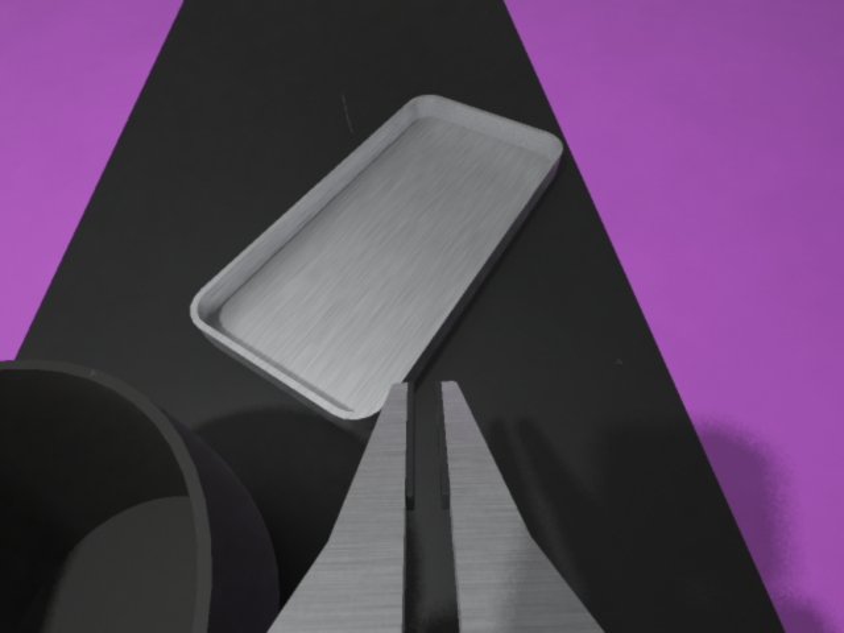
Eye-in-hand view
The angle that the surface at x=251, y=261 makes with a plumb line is 1°.
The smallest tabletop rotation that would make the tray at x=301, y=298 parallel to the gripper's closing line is 57°.
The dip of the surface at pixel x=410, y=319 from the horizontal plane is 0°.
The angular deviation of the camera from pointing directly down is 33°.
